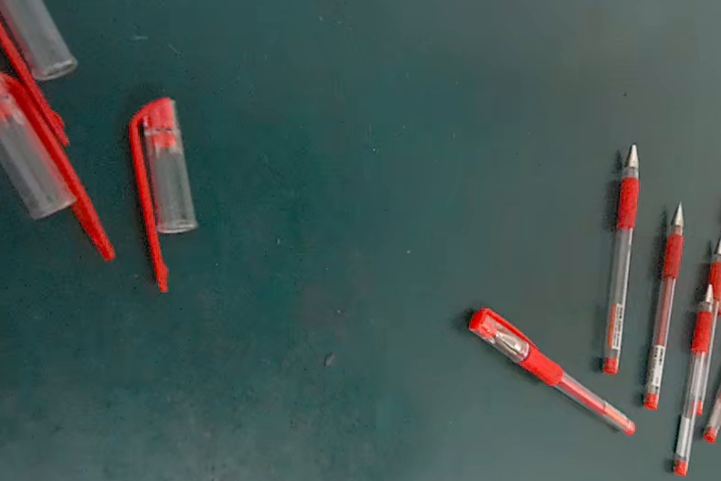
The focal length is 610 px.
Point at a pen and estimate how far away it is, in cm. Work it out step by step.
Position in the image: (629, 175)
Opposite edges: (610, 374), (633, 146)
Apparent span = √((633 - 610)² + (374 - 146)²) = 229 px
Physical span ≈ 13.4 cm
Distance from the camera = focal length · physical span / apparent span = 610 · 13.4 / 229 = 35.7 cm
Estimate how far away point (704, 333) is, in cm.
44.1
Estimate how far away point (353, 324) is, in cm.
22.7
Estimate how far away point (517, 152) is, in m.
0.304
